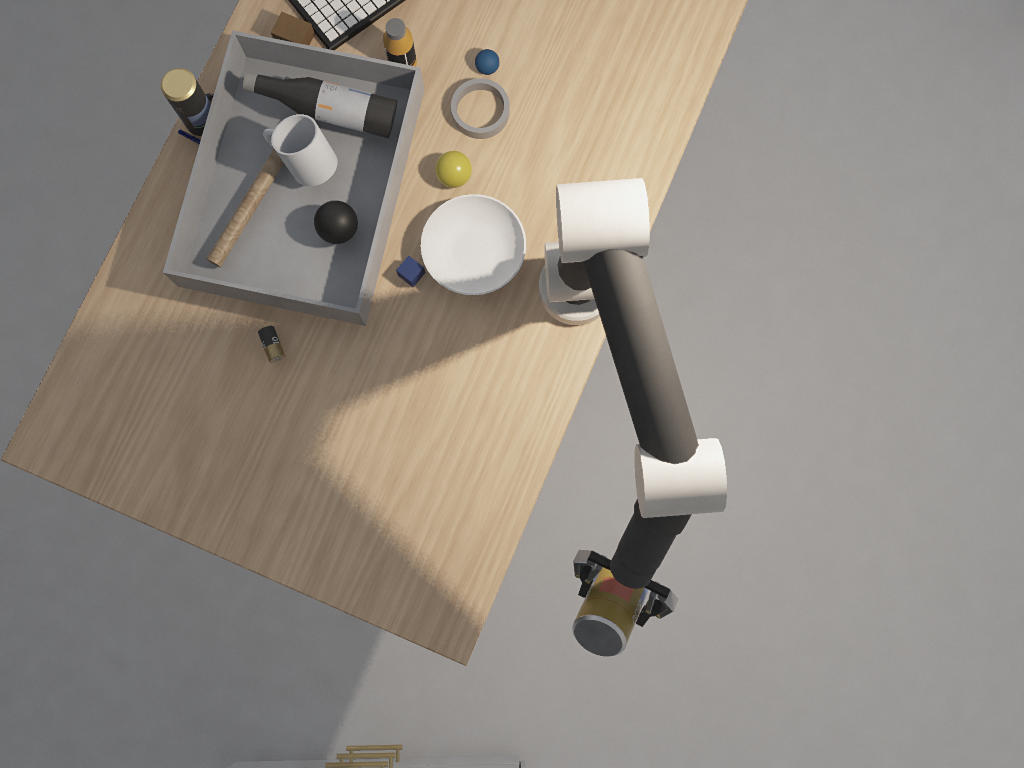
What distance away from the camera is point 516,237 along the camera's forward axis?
1.72m

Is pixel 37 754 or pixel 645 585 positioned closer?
pixel 645 585

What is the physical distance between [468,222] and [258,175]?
1.099 ft

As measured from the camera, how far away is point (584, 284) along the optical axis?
5.030 feet

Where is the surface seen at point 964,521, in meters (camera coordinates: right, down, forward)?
(1.028, 0.312, 2.538)

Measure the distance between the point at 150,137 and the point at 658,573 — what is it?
1607 mm

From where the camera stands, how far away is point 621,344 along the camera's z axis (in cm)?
125.4

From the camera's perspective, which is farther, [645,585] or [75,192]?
[75,192]

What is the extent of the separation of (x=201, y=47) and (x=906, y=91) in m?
1.75

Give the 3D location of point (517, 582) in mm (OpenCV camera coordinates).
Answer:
(12, 447, 2517)

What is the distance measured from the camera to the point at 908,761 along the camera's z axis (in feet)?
8.00

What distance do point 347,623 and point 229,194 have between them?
1120mm

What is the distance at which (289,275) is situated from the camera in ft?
5.68

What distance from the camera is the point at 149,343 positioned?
67.52 inches

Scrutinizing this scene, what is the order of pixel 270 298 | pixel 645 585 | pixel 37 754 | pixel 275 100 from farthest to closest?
pixel 37 754 → pixel 275 100 → pixel 270 298 → pixel 645 585

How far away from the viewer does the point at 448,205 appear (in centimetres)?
171.7

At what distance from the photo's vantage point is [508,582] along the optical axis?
2.52 m
